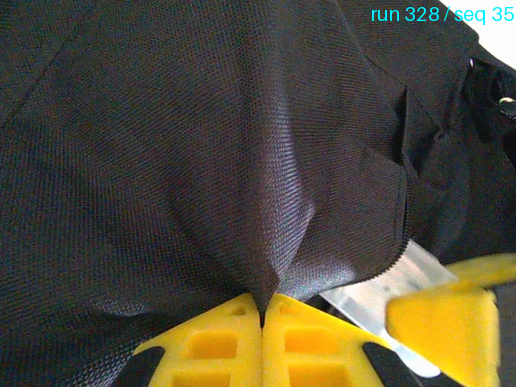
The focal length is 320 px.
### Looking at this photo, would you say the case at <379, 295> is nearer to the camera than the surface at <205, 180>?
no

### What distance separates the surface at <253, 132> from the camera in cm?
8.9 cm

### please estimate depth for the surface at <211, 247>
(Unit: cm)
9.0 cm

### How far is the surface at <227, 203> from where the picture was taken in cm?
8.9 cm

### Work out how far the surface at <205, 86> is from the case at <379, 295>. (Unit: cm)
10.7 cm

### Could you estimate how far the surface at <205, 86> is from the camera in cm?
8.7 cm

